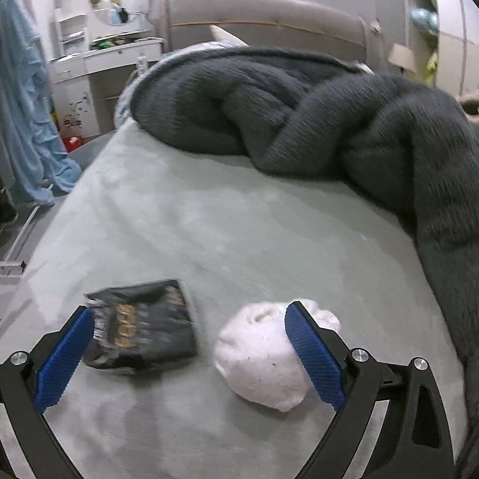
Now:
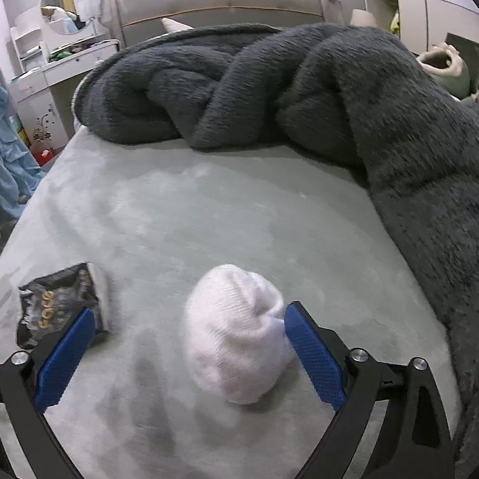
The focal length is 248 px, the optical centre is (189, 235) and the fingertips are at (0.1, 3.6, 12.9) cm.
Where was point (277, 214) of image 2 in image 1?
[344, 252]
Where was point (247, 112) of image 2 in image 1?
[321, 146]
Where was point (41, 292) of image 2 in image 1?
[116, 304]
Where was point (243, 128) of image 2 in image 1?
[313, 160]
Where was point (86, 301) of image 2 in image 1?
[176, 322]
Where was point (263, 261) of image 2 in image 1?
[337, 296]
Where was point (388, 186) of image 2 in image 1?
[434, 240]
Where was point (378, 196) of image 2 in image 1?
[424, 246]
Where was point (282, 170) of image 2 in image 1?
[343, 207]
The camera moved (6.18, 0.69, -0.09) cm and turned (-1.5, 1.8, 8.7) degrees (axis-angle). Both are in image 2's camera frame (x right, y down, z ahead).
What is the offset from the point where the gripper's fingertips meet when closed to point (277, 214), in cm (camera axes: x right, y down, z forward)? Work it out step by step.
In image 1: (344, 252)
Lens distortion: too large to triangulate
Depth ≈ 19.8 cm
Right of the camera ≈ 7.4 cm
Down from the camera ≈ -1.8 cm
From the fingertips = (right, down, depth) - fingertips = (7.4, -1.8, 19.8) - (0.1, 3.6, 12.9) = (7.3, -5.4, 6.9) cm
Would the fingertips close on that exact spot? no
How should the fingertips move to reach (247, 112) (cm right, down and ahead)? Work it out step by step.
In image 1: (321, 146)
Lens distortion: too large to triangulate
Depth ≈ 25.0 cm
Right of the camera ≈ 6.6 cm
Down from the camera ≈ -13.9 cm
From the fingertips = (right, down, depth) - fingertips = (6.6, -13.9, 25.0) - (0.1, 3.6, 12.9) = (6.5, -17.5, 12.1) cm
Would the fingertips close on that exact spot? no
